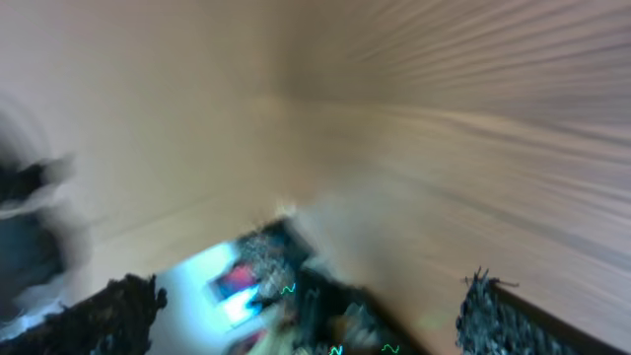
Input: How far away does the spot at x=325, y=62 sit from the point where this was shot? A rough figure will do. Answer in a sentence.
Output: Measured from the camera, the spot at x=325, y=62 is 41 cm away.
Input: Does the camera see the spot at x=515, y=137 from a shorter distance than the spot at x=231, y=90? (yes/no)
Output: yes
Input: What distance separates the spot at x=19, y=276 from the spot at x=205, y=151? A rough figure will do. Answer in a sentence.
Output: The actual distance between the spot at x=19, y=276 and the spot at x=205, y=151 is close to 55 cm.
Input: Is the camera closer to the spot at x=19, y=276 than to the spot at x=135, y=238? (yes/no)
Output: yes
